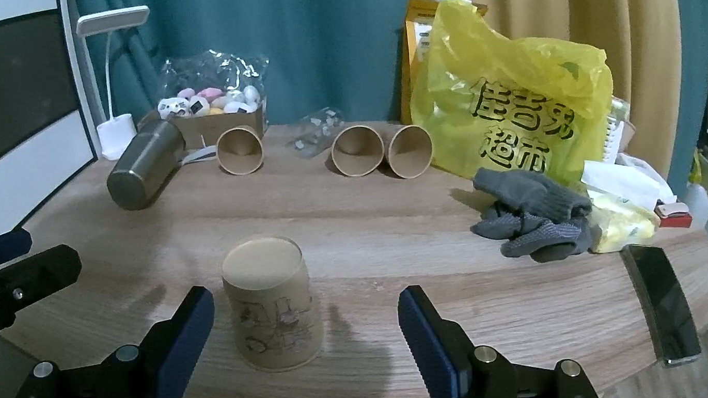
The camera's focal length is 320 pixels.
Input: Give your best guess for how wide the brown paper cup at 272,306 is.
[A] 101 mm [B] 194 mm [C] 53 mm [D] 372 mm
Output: [C]
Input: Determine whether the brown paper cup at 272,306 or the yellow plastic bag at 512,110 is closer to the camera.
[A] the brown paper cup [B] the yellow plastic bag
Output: [A]
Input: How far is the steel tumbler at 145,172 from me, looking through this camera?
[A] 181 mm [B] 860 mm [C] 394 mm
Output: [C]
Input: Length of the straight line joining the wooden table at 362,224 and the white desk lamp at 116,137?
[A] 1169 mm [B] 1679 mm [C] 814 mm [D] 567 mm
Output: [D]
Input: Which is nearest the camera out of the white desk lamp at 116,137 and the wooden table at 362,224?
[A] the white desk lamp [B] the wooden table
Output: [B]
